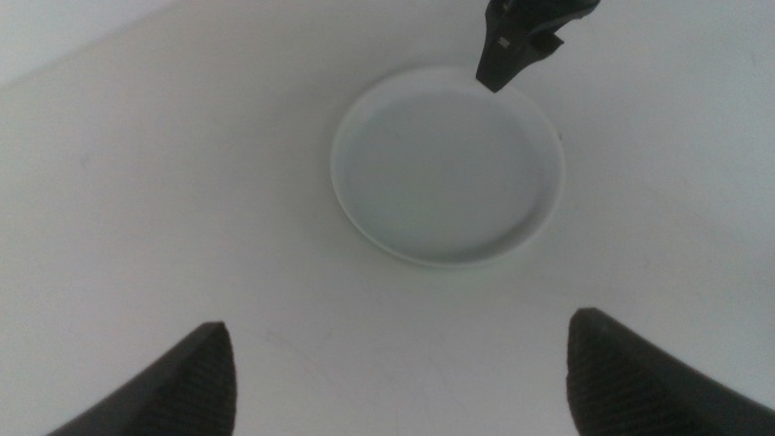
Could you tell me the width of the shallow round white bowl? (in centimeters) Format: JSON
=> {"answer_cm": 20.0}
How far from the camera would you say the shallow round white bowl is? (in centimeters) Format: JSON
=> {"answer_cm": 48.9}
